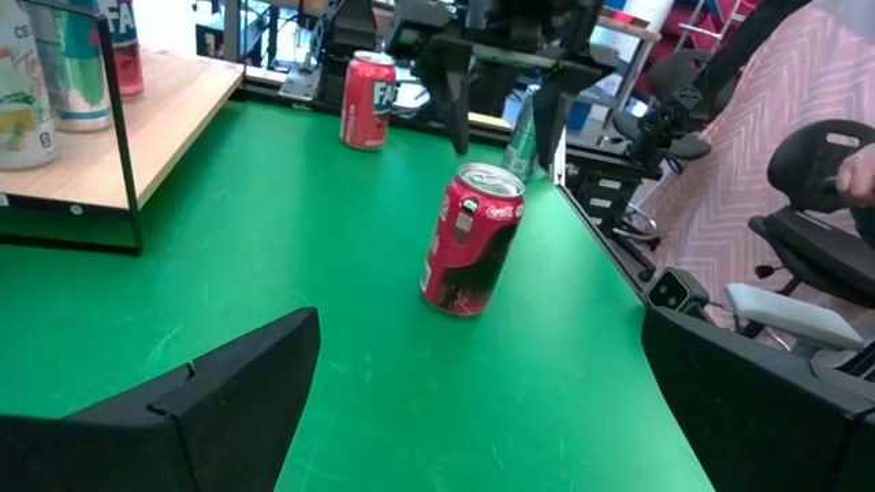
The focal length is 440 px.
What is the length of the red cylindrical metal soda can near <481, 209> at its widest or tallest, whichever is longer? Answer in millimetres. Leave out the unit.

131

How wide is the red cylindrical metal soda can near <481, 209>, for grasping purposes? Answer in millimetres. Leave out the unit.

60

